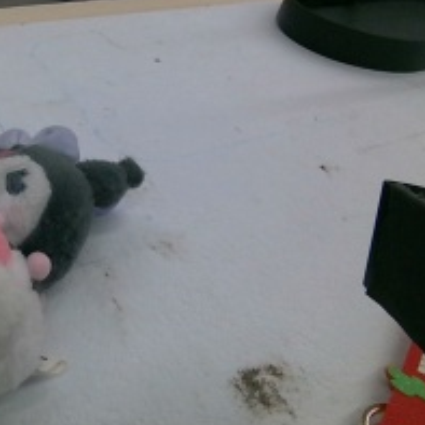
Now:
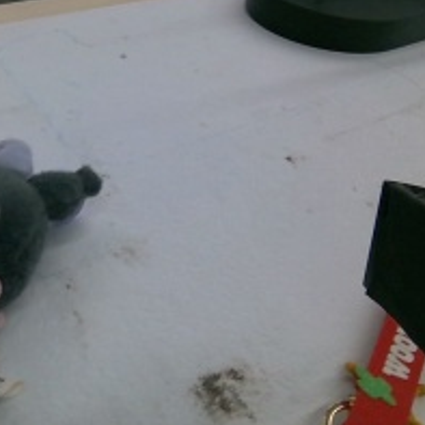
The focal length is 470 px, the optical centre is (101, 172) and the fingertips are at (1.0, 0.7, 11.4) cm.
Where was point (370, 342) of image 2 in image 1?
[405, 346]
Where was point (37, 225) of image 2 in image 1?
[85, 208]
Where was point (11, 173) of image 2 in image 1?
[61, 156]
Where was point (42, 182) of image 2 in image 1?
[88, 168]
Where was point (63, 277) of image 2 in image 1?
[102, 265]
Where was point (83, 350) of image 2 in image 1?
[122, 337]
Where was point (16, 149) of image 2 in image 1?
[64, 135]
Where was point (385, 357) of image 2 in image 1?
[419, 357]
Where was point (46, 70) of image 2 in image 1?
[82, 68]
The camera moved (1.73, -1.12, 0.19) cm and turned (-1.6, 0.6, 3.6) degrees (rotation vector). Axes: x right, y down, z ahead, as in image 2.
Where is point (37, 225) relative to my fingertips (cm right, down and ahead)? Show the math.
In image 1: (85, 208)
Lens distortion: small
Without the rotation = (85, 208) rotated by (1.6, -0.6, -3.6) degrees = (82, 196)
Disparity in x = 82 - 37 = 45 px
Pixels from centre = 82 - 101 = -19 px
Depth = (focal length * move right - pixels from centre * move ahead) / disparity = (470 * 1.73 - (-19) * 0.19) / 45 = (813.1 - (-3.61)) / 45 = 816.71 / 45 = 18.1 cm
Right of the camera = (x - centre x) * depth / focal length = (37 - 101) * 18.1 / 470 = -2.5 cm
Down from the camera = (y - centre y) * depth / focal length = (225 - 172) * 18.1 / 470 = 2.0 cm
Offset = (right, down, depth) - fingertips = (-2.5, 2.0, 18.1) - (1.0, 0.7, 11.4) = (-3.5, 1.3, 6.7) cm
Is that point where the fingertips would close? no
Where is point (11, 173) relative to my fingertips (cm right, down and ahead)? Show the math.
In image 1: (61, 156)
Lens distortion: small
Without the rotation = (61, 156) rotated by (1.6, -0.6, -3.6) degrees = (55, 146)
Disparity in x = 55 - 11 = 44 px
Pixels from centre = 55 - 101 = -46 px
Depth = (focal length * move right - pixels from centre * move ahead) / disparity = (470 * 1.73 - (-46) * 0.19) / 44 = (813.1 - (-8.74)) / 44 = 821.84 / 44 = 18.7 cm
Right of the camera = (x - centre x) * depth / focal length = (11 - 101) * 18.7 / 470 = -3.6 cm
Down from the camera = (y - centre y) * depth / focal length = (173 - 172) * 18.7 / 470 = 0.0 cm
Offset = (right, down, depth) - fingertips = (-3.6, 0.0, 18.7) - (1.0, 0.7, 11.4) = (-4.6, -0.7, 7.3) cm
Is that point where the fingertips would close? no
